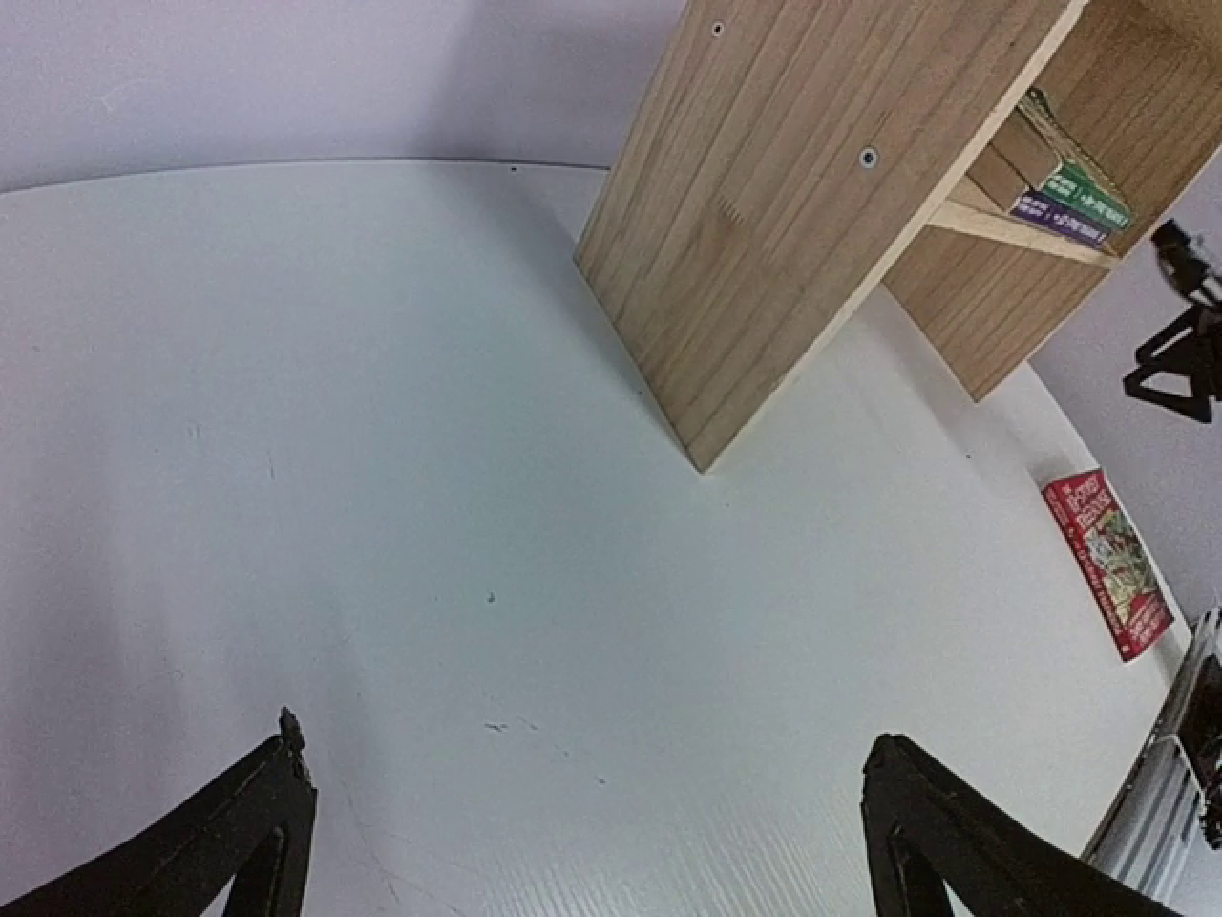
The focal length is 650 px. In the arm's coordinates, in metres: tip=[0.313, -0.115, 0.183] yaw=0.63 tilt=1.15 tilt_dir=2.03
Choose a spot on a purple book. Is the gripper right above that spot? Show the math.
Purple book: at (1033, 209)
Where the gripper would land: (436, 844)
Offset right in the image ≈ 0.244 m
Offset up in the image ≈ 0.269 m
Image right, in the arm's axes = (cos(yaw), sin(yaw)) = (cos(0.63), sin(0.63)) = (0.808, 0.589)
Image up, in the arm's axes = (-sin(yaw), cos(yaw)) = (-0.589, 0.808)
Move = offset right × image right + offset up × image up = 0.244 × (0.808, 0.589) + 0.269 × (-0.589, 0.808) = (0.039, 0.361) m
New position = tip + move = (0.313, -0.115) + (0.039, 0.361) = (0.352, 0.246) m
Length of the move = √(0.039² + 0.361²) = 0.363 m
Lined up (within 0.02 m)? 0.363 ≥ 0.02, so no
